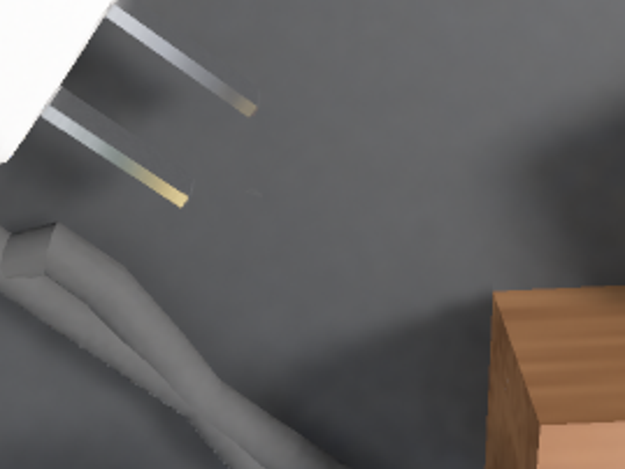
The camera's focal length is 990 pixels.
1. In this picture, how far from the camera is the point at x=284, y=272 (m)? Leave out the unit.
0.129
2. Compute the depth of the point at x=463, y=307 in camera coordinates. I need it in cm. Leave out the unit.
13.1
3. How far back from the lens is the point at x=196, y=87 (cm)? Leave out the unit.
11.8
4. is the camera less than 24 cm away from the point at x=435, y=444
yes
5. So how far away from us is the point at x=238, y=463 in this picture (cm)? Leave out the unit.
13.4
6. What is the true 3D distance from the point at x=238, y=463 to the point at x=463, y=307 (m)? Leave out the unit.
0.037
